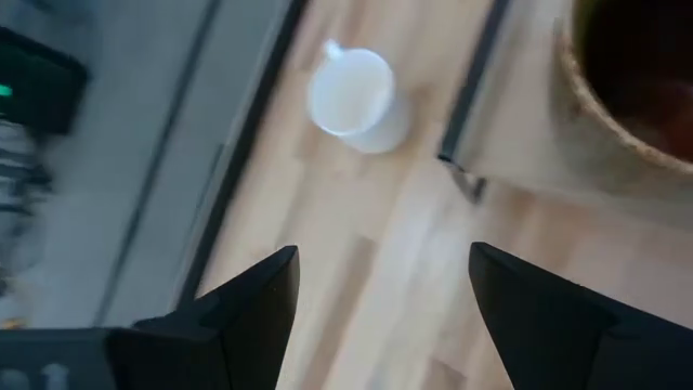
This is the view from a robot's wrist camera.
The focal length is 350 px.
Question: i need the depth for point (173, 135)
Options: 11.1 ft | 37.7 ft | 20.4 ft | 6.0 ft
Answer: 6.0 ft

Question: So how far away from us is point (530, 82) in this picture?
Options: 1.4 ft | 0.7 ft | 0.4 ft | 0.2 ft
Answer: 0.7 ft

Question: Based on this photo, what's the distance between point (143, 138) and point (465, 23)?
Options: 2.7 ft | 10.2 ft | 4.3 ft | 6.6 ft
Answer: 6.6 ft

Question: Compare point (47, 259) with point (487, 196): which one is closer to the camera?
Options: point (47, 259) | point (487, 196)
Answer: point (487, 196)

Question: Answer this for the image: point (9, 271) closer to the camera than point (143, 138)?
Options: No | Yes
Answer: No

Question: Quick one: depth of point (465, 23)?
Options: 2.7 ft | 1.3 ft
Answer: 1.3 ft

